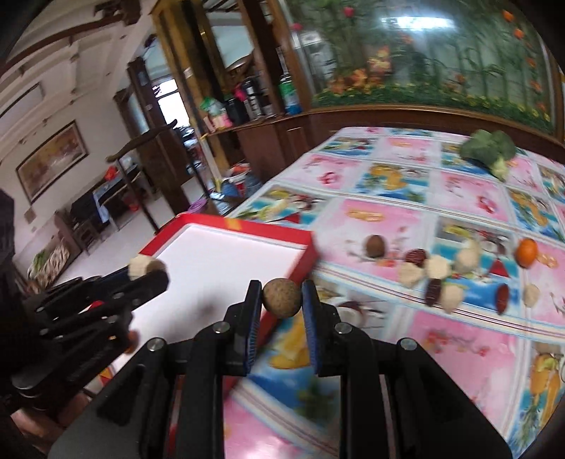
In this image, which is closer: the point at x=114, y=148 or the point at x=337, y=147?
the point at x=337, y=147
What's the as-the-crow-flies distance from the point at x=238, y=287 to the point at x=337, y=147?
approx. 42.3 centimetres
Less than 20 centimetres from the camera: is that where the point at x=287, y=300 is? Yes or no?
yes
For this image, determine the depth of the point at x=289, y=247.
approx. 25.0 centimetres
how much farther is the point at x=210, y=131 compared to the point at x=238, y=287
approx. 158.3 centimetres
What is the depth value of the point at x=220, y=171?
approx. 212.7 centimetres
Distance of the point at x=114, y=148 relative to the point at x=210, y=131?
approx. 338.9 centimetres
